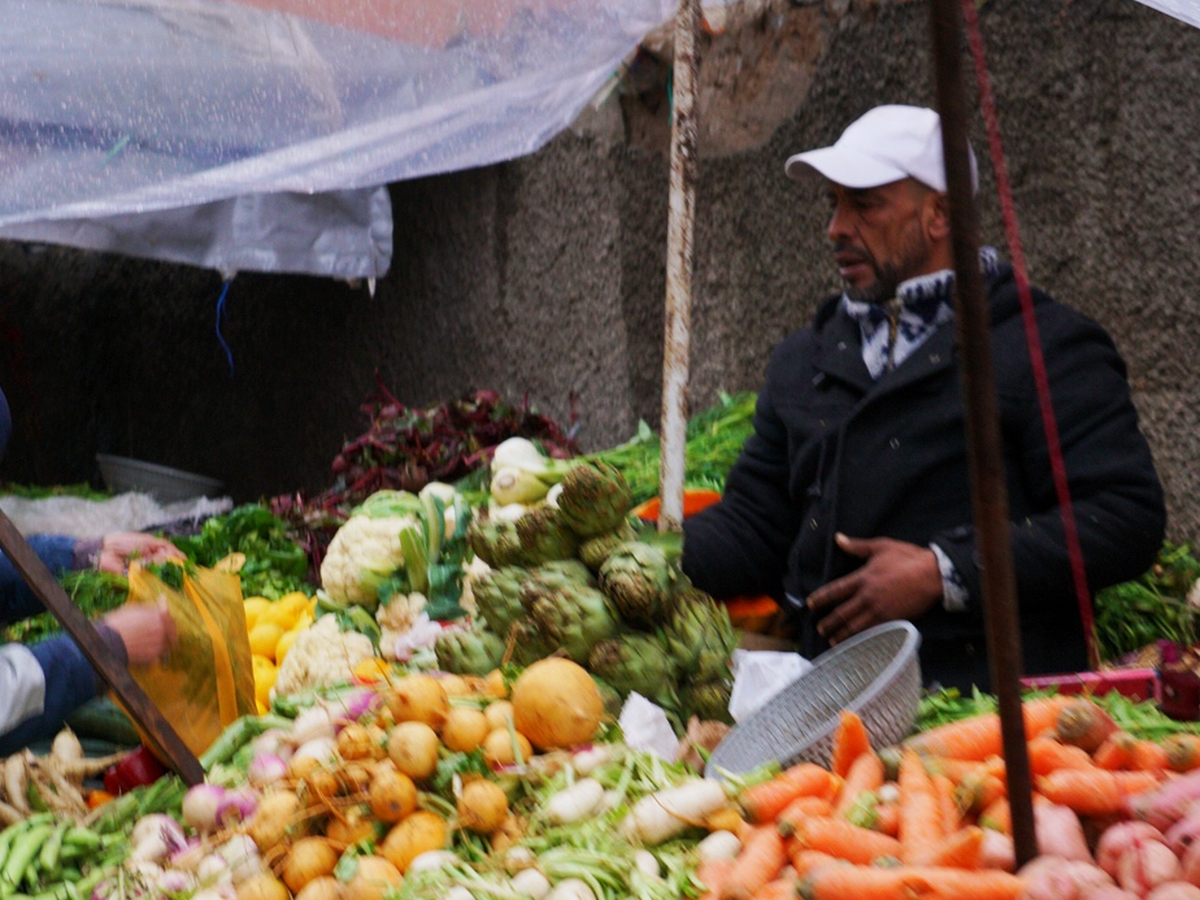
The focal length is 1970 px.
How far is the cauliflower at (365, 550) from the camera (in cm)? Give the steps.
Endpoints: (373, 495), (373, 606)
Physical size ≈ 33.0 cm
Apparent size = 606 - 495 = 111 px
Depth = focal length × physical size / apparent size = 1970 × 33.0 / 111 = 585.7 cm
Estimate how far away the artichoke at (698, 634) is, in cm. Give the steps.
Endpoints: (689, 586), (689, 683)
Physical size ≈ 21.9 cm
Apparent size = 683 - 586 = 97 px
Depth = focal length × physical size / apparent size = 1970 × 21.9 / 97 = 444.8 cm
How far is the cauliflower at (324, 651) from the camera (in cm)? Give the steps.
Endpoints: (341, 624), (274, 699)
Physical size ≈ 26.0 cm
Apparent size = √((341 - 274)² + (699 - 624)²) = 101 px
Depth = focal length × physical size / apparent size = 1970 × 26.0 / 101 = 507.1 cm
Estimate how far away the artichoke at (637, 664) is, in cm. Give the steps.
Endpoints: (587, 667), (674, 668)
Physical size ≈ 19.2 cm
Apparent size = √((674 - 587)² + (668 - 667)²) = 87 px
Depth = focal length × physical size / apparent size = 1970 × 19.2 / 87 = 434.8 cm
